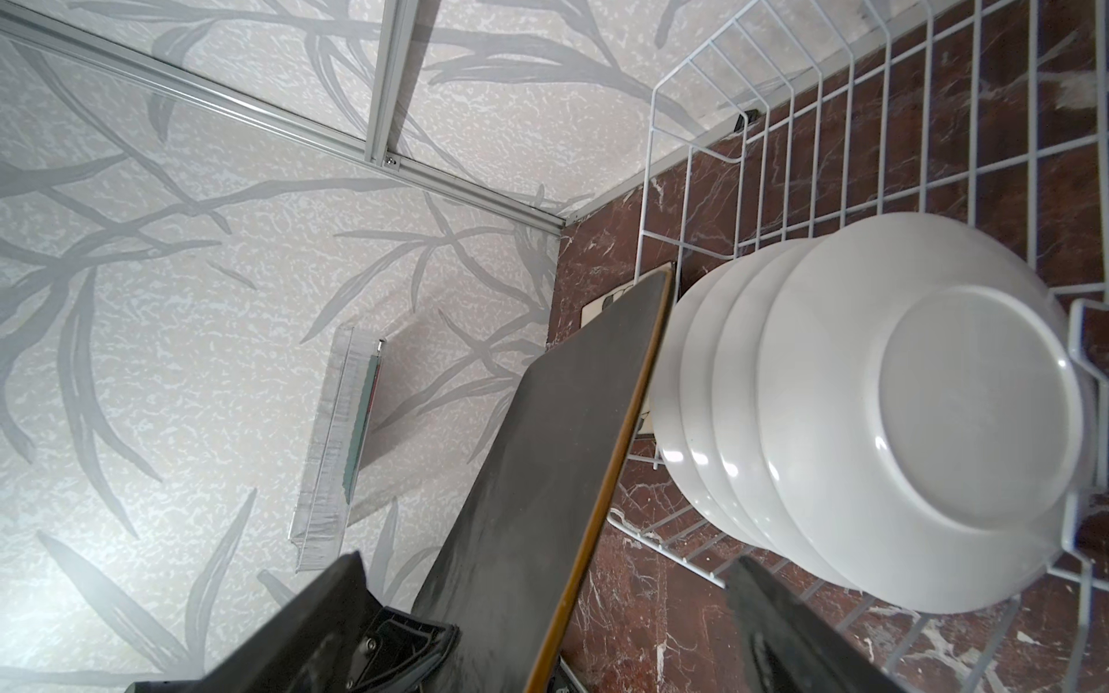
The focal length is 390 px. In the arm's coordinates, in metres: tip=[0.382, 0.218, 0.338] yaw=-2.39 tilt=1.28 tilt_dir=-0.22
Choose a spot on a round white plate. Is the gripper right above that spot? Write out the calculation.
Round white plate: at (926, 400)
Spot straight below the gripper: (926, 555)
Error right in the image ≈ 0.026 m
Error up in the image ≈ 0.063 m
Image right, in the arm's axes = (cos(yaw), sin(yaw)) = (cos(-2.39), sin(-2.39)) = (-0.731, -0.683)
Image up, in the arm's axes = (-sin(yaw), cos(yaw)) = (0.683, -0.731)
Move = error right × image right + error up × image up = 0.026 × (-0.731, -0.683) + 0.063 × (0.683, -0.731) = (0.024, -0.064) m
New position = tip + move = (0.382, 0.218) + (0.024, -0.064) = (0.406, 0.154) m
Length of the move = √(0.024² + (-0.064)²) = 0.068 m
Lined up (within 0.02 m)? 0.068 ≥ 0.02, so no
